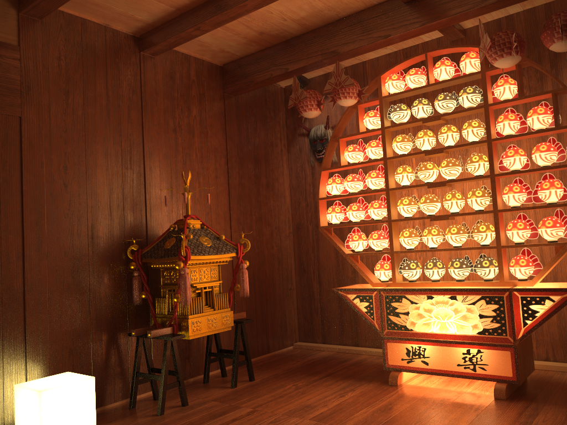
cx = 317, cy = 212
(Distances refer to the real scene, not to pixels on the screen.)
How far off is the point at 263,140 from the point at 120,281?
1.89 metres

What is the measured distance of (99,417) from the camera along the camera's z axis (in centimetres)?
291

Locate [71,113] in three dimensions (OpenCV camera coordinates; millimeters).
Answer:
(-1552, -624, 3088)

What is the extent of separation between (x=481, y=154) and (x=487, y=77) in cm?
49

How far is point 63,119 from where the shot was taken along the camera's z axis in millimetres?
3045

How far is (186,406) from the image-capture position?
119 inches

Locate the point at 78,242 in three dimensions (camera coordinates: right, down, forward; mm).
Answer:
(-1489, 188, 3045)

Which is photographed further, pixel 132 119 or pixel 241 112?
pixel 241 112

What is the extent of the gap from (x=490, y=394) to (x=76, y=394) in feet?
7.51

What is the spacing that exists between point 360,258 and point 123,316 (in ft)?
6.52

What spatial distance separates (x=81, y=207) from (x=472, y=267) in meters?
2.53

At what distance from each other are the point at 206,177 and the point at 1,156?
4.88ft

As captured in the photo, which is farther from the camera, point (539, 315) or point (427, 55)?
point (427, 55)

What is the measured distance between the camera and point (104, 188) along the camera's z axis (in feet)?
10.6

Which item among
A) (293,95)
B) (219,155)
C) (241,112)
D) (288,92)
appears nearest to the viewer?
(293,95)

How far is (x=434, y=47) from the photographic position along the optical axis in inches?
154

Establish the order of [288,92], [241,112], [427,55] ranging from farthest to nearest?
[288,92]
[241,112]
[427,55]

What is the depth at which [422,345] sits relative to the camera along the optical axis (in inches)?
123

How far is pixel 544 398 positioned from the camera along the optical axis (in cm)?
274

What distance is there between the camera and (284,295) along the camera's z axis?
4.56 m

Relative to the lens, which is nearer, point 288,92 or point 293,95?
point 293,95

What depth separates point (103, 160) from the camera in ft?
10.6

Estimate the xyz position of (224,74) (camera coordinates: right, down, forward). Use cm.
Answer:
(-80, -117, 418)
